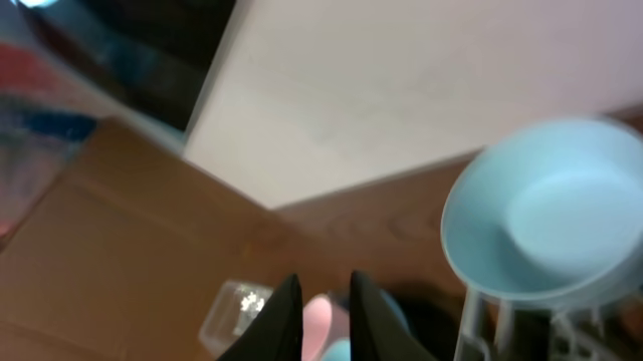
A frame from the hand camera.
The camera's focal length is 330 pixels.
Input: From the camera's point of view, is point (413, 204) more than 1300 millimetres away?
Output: No
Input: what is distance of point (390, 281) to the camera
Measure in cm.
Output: 46.0 centimetres, roughly.
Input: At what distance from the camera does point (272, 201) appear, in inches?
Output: Approximately 42.7 inches.
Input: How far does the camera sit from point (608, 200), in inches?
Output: Approximately 7.6 inches.
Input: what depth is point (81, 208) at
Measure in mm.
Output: Its depth is about 932 millimetres.
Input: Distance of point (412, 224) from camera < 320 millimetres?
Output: No
